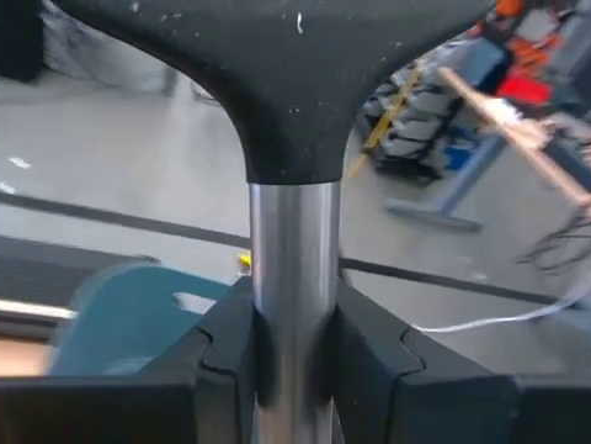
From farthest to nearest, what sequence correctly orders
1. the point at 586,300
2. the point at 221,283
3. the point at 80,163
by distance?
the point at 586,300 > the point at 80,163 > the point at 221,283

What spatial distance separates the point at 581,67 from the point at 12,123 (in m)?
4.783

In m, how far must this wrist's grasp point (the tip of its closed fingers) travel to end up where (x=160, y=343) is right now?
0.294

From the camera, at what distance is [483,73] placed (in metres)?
2.047

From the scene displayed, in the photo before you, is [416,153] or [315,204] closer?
[315,204]

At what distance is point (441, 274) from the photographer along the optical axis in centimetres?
218.7

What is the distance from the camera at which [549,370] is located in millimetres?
1953

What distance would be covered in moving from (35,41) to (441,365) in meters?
2.495

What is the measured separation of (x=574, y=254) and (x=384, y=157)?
4.147ft

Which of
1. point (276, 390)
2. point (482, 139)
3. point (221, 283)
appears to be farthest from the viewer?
point (482, 139)

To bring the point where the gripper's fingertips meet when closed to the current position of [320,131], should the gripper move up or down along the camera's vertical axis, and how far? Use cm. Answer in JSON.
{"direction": "up", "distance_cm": 3.5}

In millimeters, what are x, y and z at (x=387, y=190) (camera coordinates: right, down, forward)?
(581, -201, 2637)

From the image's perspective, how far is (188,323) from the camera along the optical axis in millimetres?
350

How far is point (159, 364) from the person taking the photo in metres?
0.059

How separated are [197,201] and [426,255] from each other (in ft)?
4.187

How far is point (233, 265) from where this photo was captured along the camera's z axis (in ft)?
5.362

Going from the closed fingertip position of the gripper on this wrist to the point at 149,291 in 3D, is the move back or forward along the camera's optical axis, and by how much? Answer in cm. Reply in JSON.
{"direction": "forward", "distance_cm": 21.1}

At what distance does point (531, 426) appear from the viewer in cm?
3.9

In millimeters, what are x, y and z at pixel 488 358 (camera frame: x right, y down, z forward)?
(850, 606, 1852)

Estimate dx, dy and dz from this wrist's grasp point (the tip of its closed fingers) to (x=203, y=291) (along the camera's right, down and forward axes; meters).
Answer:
(-0.076, 0.039, 0.217)

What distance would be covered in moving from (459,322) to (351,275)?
56.1 cm

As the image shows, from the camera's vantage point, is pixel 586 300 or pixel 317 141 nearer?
pixel 317 141

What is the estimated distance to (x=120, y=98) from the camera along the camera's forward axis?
2.218 meters

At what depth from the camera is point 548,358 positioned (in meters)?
2.010

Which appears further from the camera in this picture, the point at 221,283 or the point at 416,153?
the point at 416,153

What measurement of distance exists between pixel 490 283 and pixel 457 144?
1.061 metres

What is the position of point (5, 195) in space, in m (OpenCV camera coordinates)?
(-1.117, -0.103, 1.425)
